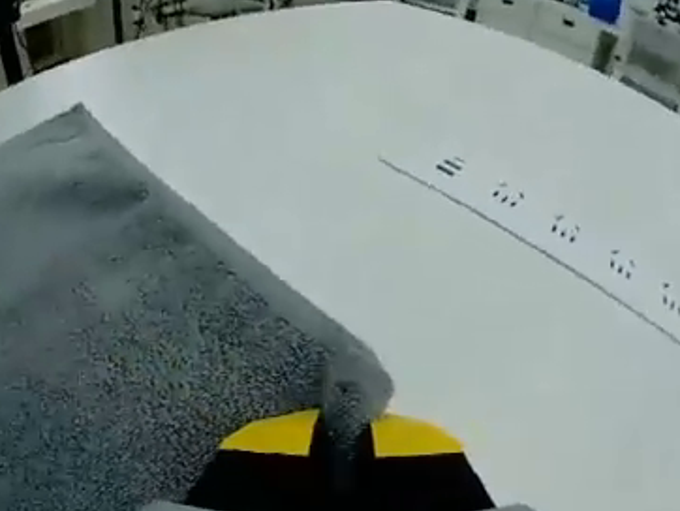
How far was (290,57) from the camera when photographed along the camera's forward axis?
0.391 m

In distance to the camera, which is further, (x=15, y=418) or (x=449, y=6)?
(x=449, y=6)

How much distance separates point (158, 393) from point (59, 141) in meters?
0.235

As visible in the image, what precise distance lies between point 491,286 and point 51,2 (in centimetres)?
208.3

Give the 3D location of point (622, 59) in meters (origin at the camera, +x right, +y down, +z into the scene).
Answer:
(1.631, -1.095, 1.646)

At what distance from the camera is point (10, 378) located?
0.112 meters

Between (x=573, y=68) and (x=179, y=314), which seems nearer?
(x=179, y=314)

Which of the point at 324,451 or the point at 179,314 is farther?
the point at 179,314

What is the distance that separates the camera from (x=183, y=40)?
442mm

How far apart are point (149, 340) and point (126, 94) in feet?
0.914

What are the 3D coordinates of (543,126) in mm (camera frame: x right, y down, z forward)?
(189, -116, 319)

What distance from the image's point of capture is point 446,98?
335 mm

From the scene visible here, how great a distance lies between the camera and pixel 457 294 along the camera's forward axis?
171 mm

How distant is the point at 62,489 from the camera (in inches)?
3.36

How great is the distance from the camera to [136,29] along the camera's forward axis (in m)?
1.702

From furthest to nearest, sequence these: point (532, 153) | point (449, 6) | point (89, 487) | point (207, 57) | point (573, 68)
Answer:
point (449, 6)
point (573, 68)
point (207, 57)
point (532, 153)
point (89, 487)

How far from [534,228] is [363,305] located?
117mm

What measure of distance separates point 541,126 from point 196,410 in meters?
0.350

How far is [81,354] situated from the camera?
12.7 centimetres

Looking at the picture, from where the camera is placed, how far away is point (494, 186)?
0.773ft

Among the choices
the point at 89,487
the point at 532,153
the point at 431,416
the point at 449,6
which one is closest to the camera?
the point at 89,487

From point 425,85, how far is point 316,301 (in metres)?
0.280

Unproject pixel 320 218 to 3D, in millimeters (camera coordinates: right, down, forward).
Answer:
(-10, -18, 200)
